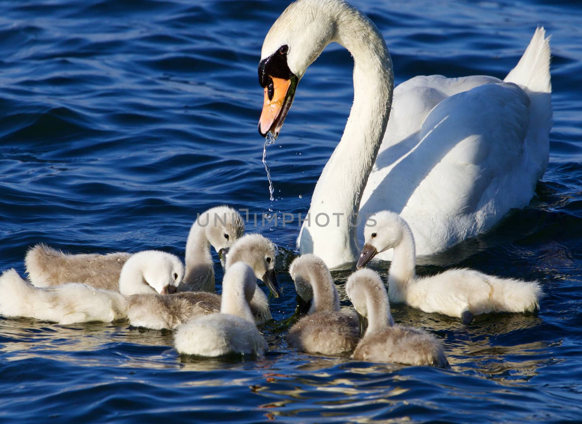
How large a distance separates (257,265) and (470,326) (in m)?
1.76

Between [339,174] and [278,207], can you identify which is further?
[278,207]

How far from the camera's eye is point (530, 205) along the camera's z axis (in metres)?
19.5

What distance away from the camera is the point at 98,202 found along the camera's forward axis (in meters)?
20.0

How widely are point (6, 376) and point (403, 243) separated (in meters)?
4.52

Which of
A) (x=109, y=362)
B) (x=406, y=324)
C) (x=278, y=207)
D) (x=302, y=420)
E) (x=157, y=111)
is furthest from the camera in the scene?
(x=157, y=111)

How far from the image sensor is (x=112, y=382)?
1088 centimetres

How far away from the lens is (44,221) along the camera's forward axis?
61.3ft

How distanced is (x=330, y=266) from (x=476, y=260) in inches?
57.1

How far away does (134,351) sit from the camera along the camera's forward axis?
12197 mm

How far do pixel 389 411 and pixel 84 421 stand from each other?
1.74 metres

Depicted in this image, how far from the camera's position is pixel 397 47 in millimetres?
32298

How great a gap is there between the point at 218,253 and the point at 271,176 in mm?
6876

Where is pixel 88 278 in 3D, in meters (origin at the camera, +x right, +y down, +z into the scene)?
(-1.65, 0.54, 14.49)

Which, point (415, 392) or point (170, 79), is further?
point (170, 79)

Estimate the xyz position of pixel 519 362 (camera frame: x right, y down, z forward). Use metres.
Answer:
(1.53, 1.01, 11.92)

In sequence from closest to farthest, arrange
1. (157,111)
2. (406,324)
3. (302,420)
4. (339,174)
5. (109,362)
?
(302,420) < (109,362) < (406,324) < (339,174) < (157,111)

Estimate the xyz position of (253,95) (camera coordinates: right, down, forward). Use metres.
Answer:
(-0.60, -1.88, 28.88)

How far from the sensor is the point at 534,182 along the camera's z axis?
19.8 meters

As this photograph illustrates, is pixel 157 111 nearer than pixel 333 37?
No

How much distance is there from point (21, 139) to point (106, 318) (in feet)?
37.5

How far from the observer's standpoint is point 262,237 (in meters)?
14.1

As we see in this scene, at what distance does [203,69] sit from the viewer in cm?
3054
